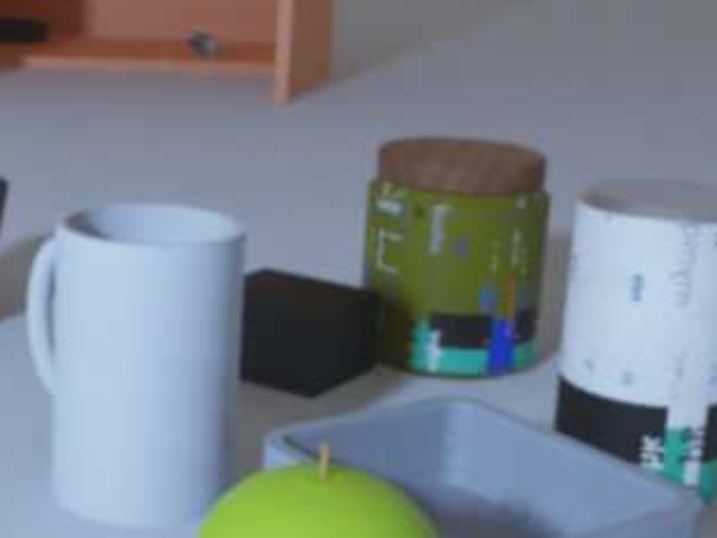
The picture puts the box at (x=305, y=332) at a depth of 68.9 cm.
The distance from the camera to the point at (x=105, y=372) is 53.1 cm.
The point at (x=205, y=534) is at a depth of 41.9 cm.
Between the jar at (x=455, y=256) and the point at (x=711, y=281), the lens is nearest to the point at (x=711, y=281).
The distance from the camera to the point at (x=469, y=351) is 72.9 cm.
